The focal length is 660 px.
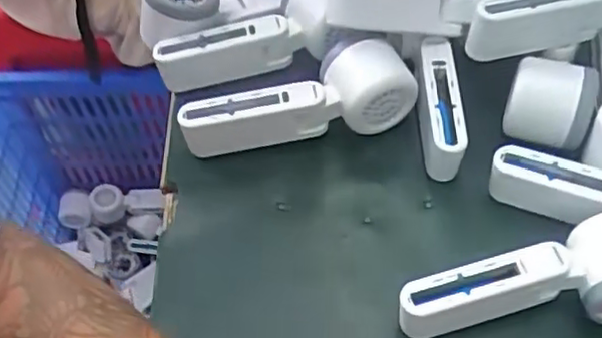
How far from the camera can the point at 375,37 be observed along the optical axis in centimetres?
46.0

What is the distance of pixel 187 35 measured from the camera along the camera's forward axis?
0.497 m

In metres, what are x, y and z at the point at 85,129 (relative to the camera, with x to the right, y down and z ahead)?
(-0.348, -0.063, 1.073)

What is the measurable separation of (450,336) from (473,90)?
193mm

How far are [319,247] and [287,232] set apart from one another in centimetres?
2.4

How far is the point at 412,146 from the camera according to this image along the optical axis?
481 millimetres

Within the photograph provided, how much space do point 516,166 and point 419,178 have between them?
2.83 inches

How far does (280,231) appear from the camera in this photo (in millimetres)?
441

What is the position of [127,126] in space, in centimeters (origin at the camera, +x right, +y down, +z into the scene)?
(-28.1, -6.8, 107.4)

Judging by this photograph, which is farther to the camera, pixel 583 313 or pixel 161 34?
pixel 161 34

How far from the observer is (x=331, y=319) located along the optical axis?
15.89 inches

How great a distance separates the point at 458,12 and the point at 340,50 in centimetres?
9.4

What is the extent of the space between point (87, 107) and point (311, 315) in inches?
28.66

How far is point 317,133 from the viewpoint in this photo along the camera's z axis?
1.558ft

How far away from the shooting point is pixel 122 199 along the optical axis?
1184 mm

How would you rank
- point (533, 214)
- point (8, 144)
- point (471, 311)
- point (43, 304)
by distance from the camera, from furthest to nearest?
point (8, 144), point (533, 214), point (471, 311), point (43, 304)

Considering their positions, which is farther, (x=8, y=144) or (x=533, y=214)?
(x=8, y=144)

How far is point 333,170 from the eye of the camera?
466 millimetres

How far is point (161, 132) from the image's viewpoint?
1069mm

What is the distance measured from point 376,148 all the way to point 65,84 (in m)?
0.650

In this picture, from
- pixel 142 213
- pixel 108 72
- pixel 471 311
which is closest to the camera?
pixel 471 311

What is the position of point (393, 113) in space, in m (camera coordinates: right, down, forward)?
(0.066, -0.039, 0.469)

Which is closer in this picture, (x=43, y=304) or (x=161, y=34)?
(x=43, y=304)
